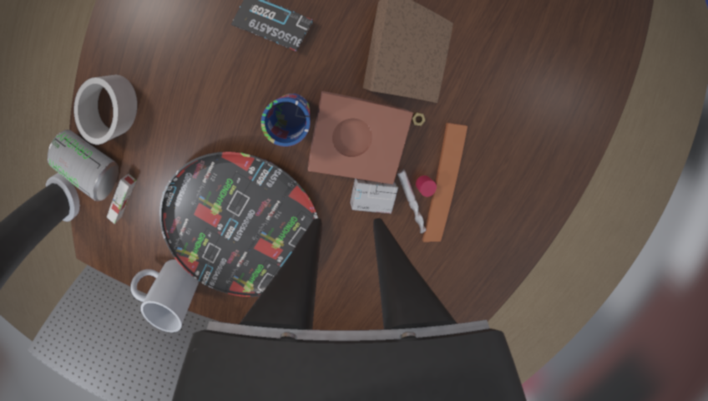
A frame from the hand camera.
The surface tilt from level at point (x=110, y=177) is 90 deg.
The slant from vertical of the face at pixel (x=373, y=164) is 90 deg.
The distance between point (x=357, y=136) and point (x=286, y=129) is 0.09 m.
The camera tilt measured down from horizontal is 63 deg.
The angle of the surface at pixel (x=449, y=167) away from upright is 90 deg.
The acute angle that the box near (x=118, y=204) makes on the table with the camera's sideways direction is 46 deg.
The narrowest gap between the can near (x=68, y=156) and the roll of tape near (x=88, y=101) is 0.02 m.
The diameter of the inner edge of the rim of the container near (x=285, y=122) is 0.04 m.
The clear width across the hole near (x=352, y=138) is 0.05 m.
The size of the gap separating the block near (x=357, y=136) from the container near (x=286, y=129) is 0.01 m.
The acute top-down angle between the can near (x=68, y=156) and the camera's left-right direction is 36 deg.
